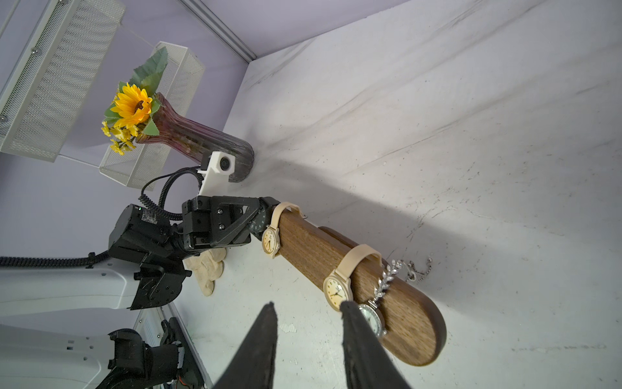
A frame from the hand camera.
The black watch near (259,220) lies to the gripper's left.
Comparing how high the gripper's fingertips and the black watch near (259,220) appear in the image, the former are lower.
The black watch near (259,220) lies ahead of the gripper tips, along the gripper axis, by 7.4 in.
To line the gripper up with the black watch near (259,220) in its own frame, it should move 2.7 in left and 3.2 in down.
